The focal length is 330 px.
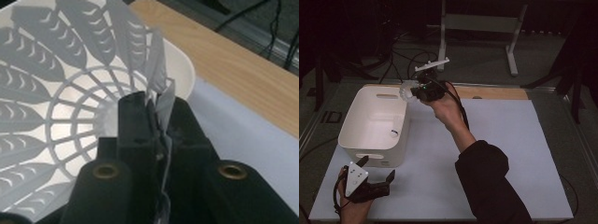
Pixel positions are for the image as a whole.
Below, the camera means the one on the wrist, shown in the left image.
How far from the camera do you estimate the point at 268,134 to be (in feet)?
1.207

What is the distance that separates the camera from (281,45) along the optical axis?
1.293m

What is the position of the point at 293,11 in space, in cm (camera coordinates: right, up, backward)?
(60.0, 42.4, -140.8)

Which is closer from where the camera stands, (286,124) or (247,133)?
(247,133)

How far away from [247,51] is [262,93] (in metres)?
0.073

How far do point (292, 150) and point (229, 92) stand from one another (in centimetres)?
10.8

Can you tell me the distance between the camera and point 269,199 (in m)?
0.065

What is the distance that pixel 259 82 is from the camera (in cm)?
43.5

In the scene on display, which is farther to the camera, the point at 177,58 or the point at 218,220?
the point at 177,58

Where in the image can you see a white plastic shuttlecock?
(48, 118)

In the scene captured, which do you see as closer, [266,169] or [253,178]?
[253,178]

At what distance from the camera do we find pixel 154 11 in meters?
0.523

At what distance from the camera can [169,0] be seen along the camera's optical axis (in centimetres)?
148.1

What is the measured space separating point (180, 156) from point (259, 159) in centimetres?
29.4

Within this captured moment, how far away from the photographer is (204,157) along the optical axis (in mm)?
80

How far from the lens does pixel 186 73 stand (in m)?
0.236

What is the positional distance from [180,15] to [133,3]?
3.21 inches

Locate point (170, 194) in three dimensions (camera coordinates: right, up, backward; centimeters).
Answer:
(0.5, -2.0, -8.1)
